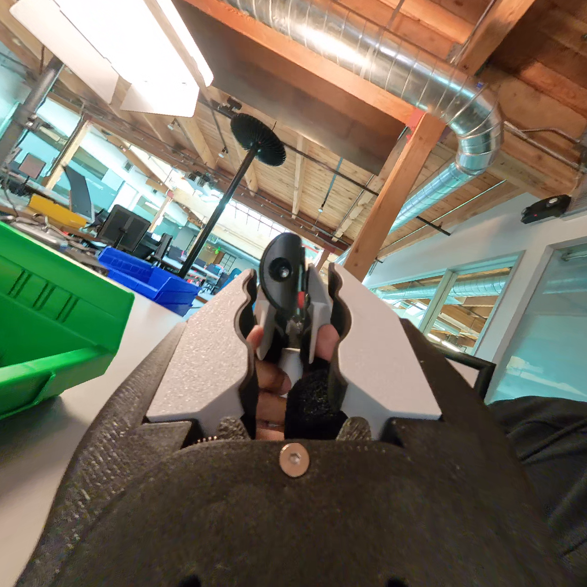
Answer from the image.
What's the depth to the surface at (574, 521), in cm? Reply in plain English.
From where the picture was taken, the surface at (574, 521) is about 19.1 cm away.

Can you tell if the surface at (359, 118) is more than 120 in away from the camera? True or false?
false

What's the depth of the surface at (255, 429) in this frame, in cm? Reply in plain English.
The z-distance from the camera to the surface at (255, 429) is 18.9 cm.

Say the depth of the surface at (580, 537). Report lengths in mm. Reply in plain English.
From the viewpoint of this photo, the surface at (580, 537) is 181 mm away.

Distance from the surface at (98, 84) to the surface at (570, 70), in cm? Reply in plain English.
Measured point to point, the surface at (570, 70) and the surface at (98, 84) are 287.2 cm apart.

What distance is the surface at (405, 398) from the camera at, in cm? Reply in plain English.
Measured from the camera, the surface at (405, 398) is 6.5 cm away.

